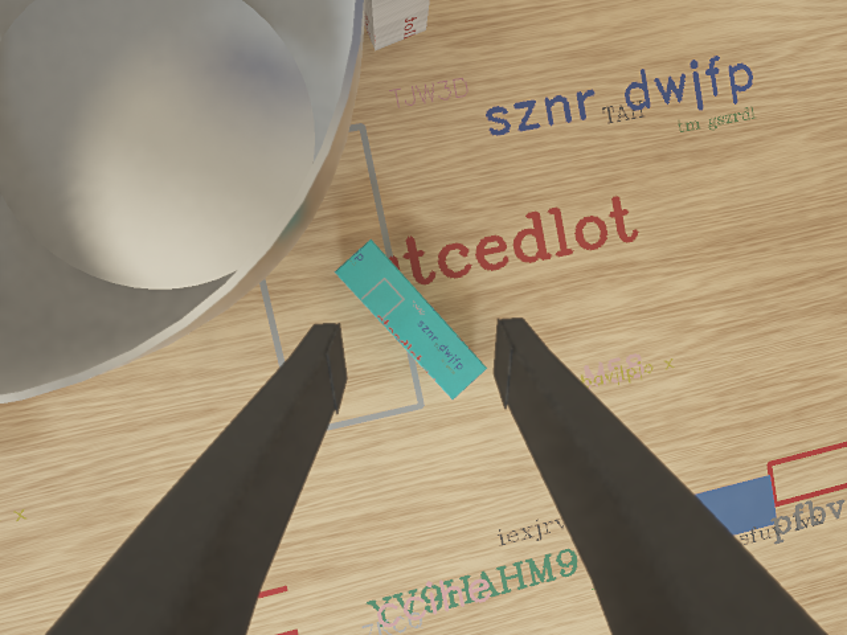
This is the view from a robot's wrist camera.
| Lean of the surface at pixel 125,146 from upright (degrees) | 90 |
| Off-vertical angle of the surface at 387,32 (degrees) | 0 |
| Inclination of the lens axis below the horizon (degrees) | 84 |
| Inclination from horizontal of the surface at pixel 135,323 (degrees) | 70 |
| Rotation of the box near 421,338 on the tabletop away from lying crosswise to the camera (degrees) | 48 |
